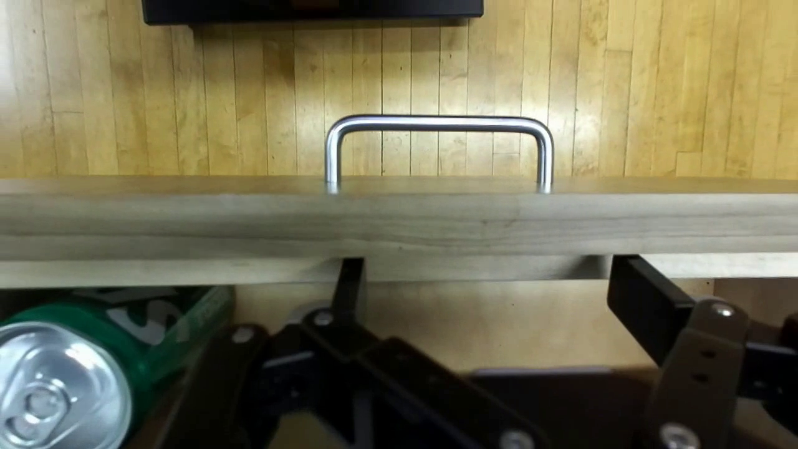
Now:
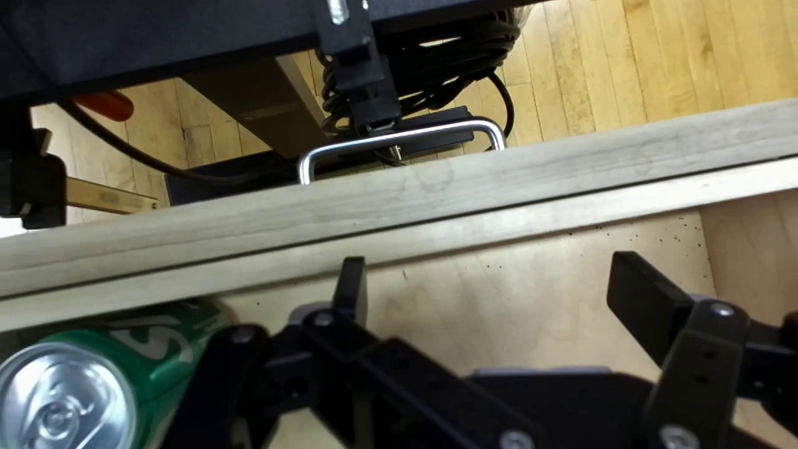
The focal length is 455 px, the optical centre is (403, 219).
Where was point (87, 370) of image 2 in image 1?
moved
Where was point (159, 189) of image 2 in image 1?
[132, 3]
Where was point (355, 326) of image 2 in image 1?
on the gripper
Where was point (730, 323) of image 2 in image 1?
on the gripper
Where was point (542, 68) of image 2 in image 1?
out of view
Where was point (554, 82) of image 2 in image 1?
out of view
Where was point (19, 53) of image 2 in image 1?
out of view
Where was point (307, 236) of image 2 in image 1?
moved
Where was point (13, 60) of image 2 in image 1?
out of view
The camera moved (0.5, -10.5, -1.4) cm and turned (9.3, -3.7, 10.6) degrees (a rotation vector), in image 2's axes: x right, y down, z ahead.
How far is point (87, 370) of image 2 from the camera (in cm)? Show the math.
Same point in image 1: it moved, so can't triangulate
Depth by eye ~ 15.8 cm
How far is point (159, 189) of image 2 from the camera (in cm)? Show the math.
Same point in image 1: (132, 3)
Lens distortion: small
Corrected for the turn = (132, 3) rotated by (-9.3, 3.7, -10.6) degrees = (157, 138)
Parallax in y = 138 - 189 = -51 px
Pixels from centre = 138 - 219 = -81 px
Depth = (focal length * move down - pixels from centre * move ahead) / parallax = (455 * (-10.5) - (-81) * (-1.4)) / (-51) = (-4777.5 - 113.4) / (-51) = -4890.9 / (-51) = 95.9 cm
